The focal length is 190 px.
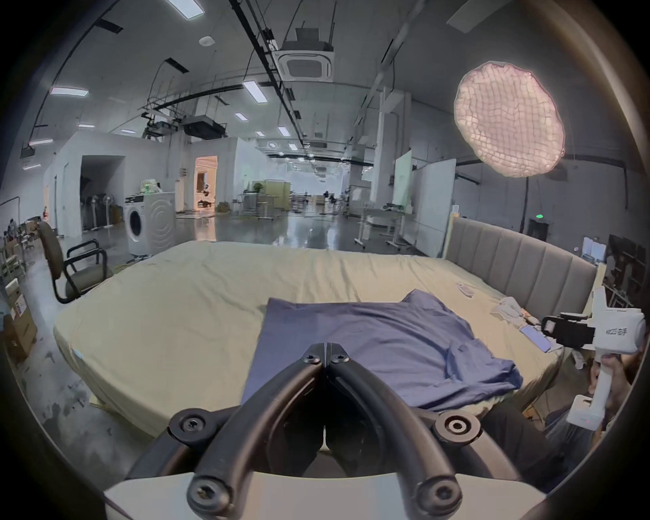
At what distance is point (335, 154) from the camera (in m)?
7.154

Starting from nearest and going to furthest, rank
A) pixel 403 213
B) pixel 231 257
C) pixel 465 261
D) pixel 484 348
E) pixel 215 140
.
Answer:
pixel 484 348, pixel 231 257, pixel 465 261, pixel 403 213, pixel 215 140

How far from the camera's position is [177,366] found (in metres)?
0.290

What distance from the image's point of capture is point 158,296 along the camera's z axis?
1.658 ft

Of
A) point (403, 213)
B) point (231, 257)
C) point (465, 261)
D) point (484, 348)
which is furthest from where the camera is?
point (403, 213)

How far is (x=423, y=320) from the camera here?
1.854ft

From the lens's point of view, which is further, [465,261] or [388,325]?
[465,261]

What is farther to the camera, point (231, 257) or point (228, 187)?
point (228, 187)

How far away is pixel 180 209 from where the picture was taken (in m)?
5.827

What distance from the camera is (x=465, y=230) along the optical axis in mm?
1114

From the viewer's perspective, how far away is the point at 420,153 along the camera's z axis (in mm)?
6253

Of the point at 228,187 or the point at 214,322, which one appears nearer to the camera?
the point at 214,322

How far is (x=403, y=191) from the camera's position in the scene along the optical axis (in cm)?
394.4

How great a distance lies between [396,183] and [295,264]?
4.380m

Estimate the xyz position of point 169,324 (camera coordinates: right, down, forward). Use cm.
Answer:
(-42.7, 17.6, 39.9)

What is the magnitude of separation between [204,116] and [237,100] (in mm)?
1327

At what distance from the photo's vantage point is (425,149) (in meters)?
6.175

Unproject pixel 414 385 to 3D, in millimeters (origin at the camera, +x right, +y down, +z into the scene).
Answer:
(188, 263, 325)

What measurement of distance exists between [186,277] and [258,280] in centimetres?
32.1

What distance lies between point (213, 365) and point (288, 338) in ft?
0.629

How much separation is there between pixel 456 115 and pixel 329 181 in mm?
6527

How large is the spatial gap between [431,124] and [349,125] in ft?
10.997

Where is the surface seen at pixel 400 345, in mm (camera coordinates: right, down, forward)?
(196, 222, 451)
